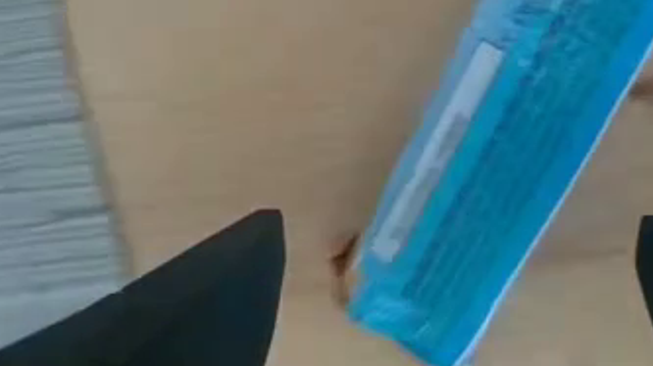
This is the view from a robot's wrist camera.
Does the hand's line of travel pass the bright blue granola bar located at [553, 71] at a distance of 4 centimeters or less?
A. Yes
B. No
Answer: A.
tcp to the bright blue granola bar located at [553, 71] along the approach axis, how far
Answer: 1.5 centimeters
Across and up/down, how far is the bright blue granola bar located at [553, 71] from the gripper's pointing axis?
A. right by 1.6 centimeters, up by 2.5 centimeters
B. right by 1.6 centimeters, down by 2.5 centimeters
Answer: A.
